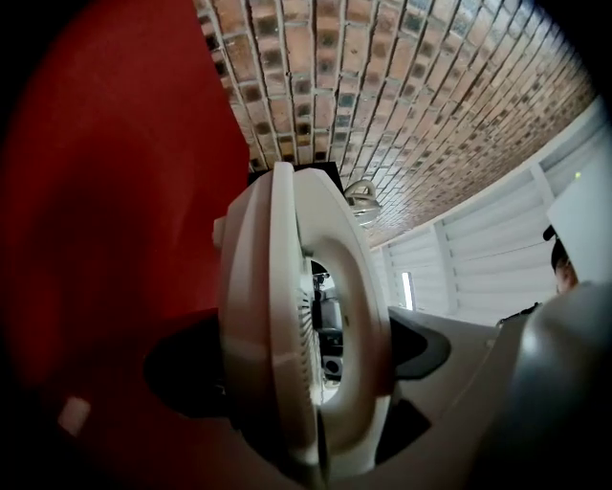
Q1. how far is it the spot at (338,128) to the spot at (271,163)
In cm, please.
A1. 28.7 centimetres

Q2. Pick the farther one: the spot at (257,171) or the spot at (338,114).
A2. The spot at (257,171)

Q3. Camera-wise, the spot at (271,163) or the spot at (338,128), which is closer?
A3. The spot at (338,128)

